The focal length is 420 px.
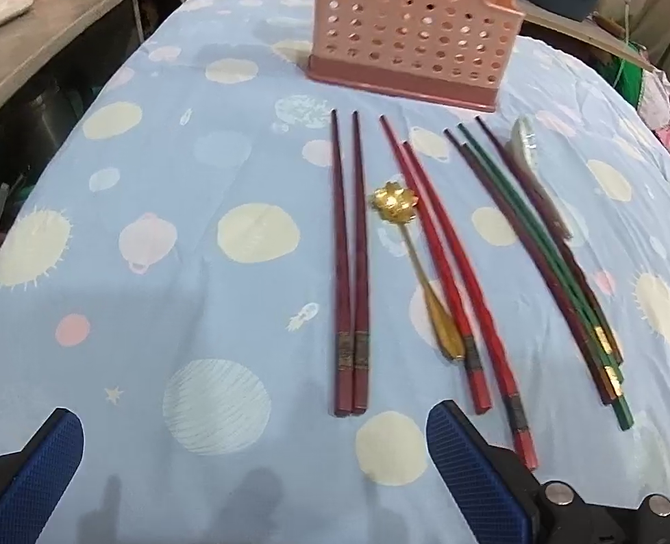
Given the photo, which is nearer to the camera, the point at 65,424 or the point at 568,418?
the point at 65,424

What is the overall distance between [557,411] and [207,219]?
0.740ft

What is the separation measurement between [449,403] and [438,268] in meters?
0.14

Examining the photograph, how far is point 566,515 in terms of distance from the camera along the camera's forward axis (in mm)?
64

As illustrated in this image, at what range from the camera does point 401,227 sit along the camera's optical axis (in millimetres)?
256

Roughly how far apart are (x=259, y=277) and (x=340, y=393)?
0.247 ft

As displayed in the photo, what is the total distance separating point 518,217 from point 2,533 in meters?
0.31

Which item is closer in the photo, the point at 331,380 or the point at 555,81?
the point at 331,380

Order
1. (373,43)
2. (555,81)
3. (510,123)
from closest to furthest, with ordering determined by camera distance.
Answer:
1. (373,43)
2. (510,123)
3. (555,81)

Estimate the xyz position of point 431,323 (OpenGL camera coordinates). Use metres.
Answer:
(0.051, -0.026, -0.217)

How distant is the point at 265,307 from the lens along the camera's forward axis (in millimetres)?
208

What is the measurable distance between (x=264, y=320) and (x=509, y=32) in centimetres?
32.2

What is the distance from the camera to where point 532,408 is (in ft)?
0.64

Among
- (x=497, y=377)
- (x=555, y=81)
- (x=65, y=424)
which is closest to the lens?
(x=65, y=424)

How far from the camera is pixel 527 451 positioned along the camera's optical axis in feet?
0.57

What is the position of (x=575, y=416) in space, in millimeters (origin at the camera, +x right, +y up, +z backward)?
(134, -74, -193)

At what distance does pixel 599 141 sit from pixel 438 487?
1.315ft

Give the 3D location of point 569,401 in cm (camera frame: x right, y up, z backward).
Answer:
(13.2, -6.7, -19.9)

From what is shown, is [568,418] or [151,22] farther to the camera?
[151,22]

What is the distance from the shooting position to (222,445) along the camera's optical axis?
163 mm

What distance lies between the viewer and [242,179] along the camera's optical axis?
26.3 centimetres

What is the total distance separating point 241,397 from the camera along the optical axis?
0.586 feet

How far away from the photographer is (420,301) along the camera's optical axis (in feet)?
0.74
